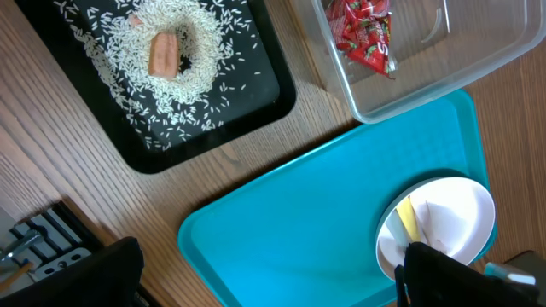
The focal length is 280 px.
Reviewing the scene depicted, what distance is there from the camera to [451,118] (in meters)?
0.359

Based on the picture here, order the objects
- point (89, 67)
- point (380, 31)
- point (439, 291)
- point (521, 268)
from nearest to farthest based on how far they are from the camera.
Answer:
point (439, 291) → point (380, 31) → point (89, 67) → point (521, 268)

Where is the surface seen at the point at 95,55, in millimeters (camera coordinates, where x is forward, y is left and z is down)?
(269, 176, -98)

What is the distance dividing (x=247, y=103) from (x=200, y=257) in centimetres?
21.5

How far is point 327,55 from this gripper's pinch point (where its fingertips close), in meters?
0.197

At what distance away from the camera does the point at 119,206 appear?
33.3 centimetres

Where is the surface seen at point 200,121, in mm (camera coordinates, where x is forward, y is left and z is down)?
(309, 83, -37)

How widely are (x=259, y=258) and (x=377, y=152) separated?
21.7 cm

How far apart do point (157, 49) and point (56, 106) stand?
0.135 m

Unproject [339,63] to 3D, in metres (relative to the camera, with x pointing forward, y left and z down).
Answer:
(0.220, -0.052, -0.072)

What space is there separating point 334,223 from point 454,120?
0.208 m

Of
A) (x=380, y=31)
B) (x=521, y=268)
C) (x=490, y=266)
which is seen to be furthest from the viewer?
(x=521, y=268)

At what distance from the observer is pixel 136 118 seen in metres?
0.297

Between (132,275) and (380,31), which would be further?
(380,31)

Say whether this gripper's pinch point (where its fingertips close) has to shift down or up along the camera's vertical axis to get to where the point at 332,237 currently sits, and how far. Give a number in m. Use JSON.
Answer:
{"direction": "down", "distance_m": 0.085}

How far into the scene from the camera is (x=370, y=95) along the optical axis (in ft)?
1.095

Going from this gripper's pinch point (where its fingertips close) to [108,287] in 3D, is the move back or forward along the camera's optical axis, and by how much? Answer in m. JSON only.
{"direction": "back", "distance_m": 0.018}

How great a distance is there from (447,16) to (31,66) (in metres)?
0.443

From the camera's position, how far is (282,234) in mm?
380

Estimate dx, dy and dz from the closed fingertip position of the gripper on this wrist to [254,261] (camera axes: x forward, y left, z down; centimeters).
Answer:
(29.4, 2.7, 11.7)

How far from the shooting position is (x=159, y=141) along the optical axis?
310mm

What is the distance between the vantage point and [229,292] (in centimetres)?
39.9

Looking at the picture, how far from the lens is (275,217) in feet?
1.212

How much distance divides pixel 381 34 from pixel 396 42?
82 millimetres

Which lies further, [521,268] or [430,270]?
[521,268]

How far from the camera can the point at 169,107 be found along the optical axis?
0.298 metres

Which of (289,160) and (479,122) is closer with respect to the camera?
(289,160)
